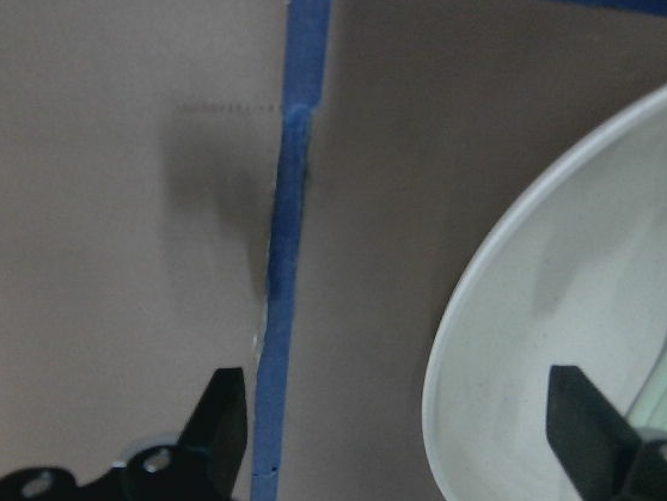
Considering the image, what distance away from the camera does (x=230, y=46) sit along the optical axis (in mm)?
136

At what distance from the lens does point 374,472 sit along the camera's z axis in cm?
21.1

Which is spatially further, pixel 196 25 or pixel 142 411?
pixel 142 411

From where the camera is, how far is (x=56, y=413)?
0.621 ft

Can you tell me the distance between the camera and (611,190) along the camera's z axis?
6.24 inches

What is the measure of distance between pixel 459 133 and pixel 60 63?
10.1 centimetres

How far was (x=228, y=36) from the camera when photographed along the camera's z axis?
0.135 meters

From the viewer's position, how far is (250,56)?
13.8cm

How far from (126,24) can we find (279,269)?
7.5cm

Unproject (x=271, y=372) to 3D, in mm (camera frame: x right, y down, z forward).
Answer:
(-20, 40, 185)

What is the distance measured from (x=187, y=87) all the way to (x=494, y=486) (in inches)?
6.88

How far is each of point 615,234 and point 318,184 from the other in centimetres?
9.1

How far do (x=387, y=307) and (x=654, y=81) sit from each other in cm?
9.7

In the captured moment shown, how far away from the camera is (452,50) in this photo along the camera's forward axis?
13.9 centimetres

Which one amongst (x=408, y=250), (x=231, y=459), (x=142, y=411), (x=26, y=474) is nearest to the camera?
(x=26, y=474)

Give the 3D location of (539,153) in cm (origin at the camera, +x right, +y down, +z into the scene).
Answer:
(5.7, -2.7, 15.2)

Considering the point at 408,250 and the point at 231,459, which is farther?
the point at 408,250

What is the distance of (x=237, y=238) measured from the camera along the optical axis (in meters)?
0.161

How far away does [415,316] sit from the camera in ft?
0.578

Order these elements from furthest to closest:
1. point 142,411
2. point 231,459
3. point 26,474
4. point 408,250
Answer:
1. point 142,411
2. point 408,250
3. point 231,459
4. point 26,474

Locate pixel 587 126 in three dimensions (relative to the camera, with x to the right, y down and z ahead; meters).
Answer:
(0.069, -0.034, 0.149)

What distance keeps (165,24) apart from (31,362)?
0.373 ft

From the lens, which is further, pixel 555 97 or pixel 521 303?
pixel 521 303
